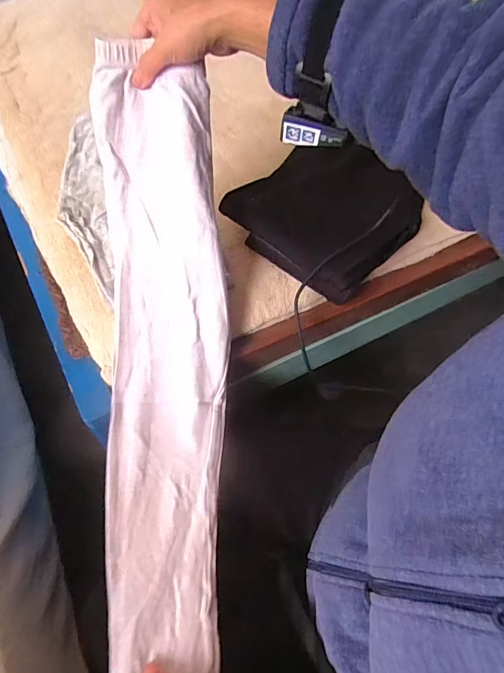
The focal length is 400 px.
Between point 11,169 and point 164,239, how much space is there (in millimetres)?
414

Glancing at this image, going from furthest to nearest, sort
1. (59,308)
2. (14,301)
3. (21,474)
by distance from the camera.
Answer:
(14,301), (21,474), (59,308)

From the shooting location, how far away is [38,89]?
820 mm

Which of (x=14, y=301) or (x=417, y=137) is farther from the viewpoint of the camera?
(x=14, y=301)

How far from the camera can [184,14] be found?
393 millimetres

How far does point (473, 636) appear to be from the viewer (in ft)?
0.530

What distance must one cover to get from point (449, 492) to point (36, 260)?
1.930 feet

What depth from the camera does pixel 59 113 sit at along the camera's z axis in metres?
0.768

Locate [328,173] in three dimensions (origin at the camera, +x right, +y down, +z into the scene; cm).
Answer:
(10.0, -21.2, 56.7)

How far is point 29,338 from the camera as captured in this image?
3.541 feet

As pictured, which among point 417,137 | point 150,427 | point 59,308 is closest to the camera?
point 417,137

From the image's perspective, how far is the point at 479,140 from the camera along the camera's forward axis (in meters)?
0.286

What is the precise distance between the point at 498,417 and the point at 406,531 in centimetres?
7.4

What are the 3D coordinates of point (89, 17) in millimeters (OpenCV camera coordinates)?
(-407, -778, 1056)

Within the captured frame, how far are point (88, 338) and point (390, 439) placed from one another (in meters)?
0.382

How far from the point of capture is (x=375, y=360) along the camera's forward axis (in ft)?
3.857

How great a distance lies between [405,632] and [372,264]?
44.6 centimetres

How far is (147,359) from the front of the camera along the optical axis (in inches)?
19.12

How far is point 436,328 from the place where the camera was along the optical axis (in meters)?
1.148

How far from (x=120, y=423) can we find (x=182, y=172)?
0.953ft

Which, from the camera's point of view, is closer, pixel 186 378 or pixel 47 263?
pixel 186 378

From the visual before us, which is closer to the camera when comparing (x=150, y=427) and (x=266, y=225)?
(x=150, y=427)

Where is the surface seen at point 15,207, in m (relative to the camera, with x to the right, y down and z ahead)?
(-0.378, -0.201, 0.642)
